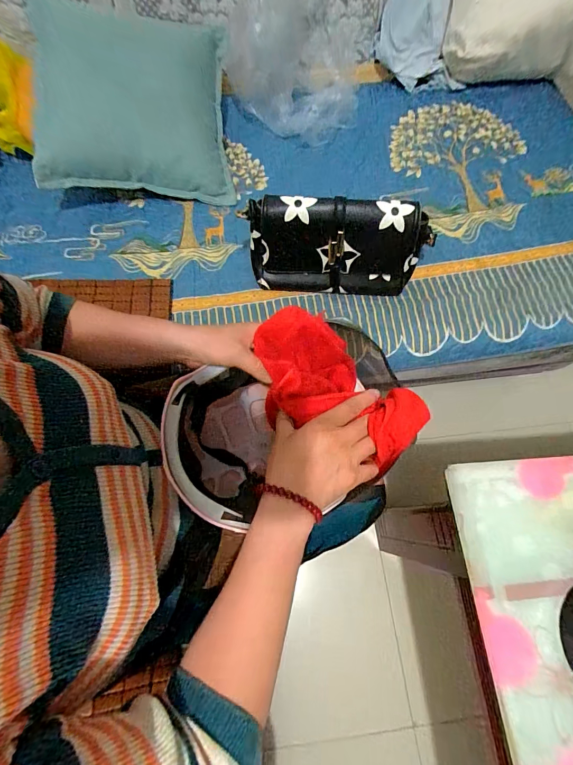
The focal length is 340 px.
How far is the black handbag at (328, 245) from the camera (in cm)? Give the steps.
Edges: (249, 234), (434, 243)
True size ≈ 30.8 cm
Apparent size = √((434 − 249)² + (243 − 234)²) = 185 px
Depth = focal length × true size / apparent size = 340 × 30.8 / 185 = 56.6 cm
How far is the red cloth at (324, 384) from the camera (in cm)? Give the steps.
Edges: (256, 329), (406, 450)
True size ≈ 21.2 cm
Apparent size = √((406 − 256)² + (450 − 329)²) = 193 px
Depth = focal length × true size / apparent size = 340 × 21.2 / 193 = 37.3 cm
